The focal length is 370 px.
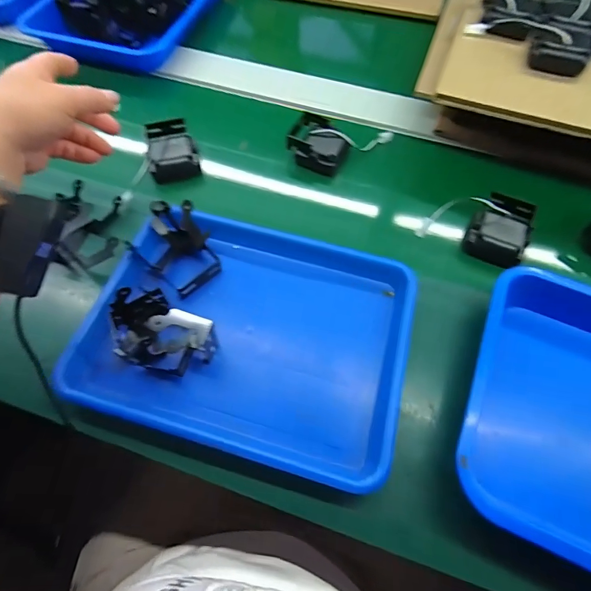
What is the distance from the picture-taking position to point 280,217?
55.2 cm

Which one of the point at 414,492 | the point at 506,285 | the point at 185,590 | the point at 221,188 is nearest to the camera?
the point at 185,590

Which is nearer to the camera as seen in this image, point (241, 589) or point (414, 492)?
point (241, 589)

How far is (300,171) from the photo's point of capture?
1.823 feet

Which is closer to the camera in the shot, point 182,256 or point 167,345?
point 167,345

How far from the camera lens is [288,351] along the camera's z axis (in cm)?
41.9

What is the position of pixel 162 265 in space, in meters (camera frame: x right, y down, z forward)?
(-0.158, -0.036, 0.441)

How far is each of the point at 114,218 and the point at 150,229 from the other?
7.5 centimetres

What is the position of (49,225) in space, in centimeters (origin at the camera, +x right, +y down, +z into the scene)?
(-17.0, -4.8, 25.6)

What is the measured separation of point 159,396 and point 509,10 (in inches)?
26.40

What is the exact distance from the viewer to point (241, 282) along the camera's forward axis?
0.449 metres

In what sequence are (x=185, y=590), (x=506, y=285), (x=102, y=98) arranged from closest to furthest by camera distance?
(x=185, y=590), (x=102, y=98), (x=506, y=285)

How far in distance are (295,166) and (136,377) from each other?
36.8 cm

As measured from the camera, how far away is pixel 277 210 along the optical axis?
1.800 feet

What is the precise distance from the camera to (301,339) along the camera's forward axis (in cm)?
42.6

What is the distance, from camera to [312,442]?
0.362 metres

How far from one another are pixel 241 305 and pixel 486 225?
33.4cm

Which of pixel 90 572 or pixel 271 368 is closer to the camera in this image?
pixel 271 368

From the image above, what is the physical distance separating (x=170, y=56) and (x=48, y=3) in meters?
0.219

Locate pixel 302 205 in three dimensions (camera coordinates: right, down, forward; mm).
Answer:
(10, -132, 542)

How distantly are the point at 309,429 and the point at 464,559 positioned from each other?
0.177 metres

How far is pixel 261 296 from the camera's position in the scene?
1.465 ft

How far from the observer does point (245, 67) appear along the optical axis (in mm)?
669
